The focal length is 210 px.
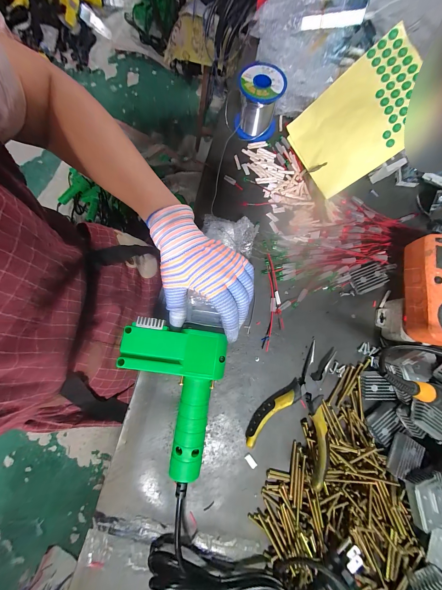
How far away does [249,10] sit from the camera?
420 mm

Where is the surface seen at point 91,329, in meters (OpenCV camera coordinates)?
(-0.188, 0.051, 0.310)

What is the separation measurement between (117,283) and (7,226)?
17.7 cm

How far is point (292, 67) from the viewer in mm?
320

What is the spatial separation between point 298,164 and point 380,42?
0.152 meters

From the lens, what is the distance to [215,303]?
0.753ft

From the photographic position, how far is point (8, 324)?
181 mm

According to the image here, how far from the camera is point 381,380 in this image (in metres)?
0.271

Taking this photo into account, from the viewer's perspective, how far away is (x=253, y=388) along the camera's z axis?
0.914ft

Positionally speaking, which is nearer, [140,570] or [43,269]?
[43,269]

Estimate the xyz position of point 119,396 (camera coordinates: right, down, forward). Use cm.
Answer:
(-18.7, 18.7, 39.3)

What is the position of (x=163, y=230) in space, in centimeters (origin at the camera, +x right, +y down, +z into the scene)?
(-6.2, -7.1, 23.4)

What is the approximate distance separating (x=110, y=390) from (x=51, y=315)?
0.168 m

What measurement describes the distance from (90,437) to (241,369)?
1065 mm

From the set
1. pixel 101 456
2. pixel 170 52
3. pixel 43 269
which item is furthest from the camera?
pixel 101 456

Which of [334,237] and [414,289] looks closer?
[414,289]

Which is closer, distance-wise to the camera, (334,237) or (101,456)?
(334,237)

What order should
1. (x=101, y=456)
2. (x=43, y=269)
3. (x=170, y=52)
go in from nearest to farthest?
(x=43, y=269) < (x=170, y=52) < (x=101, y=456)

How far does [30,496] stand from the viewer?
90.4cm

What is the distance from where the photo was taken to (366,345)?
292 millimetres

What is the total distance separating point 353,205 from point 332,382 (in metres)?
0.261

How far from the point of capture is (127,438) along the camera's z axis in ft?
0.861

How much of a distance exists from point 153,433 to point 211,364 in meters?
0.126
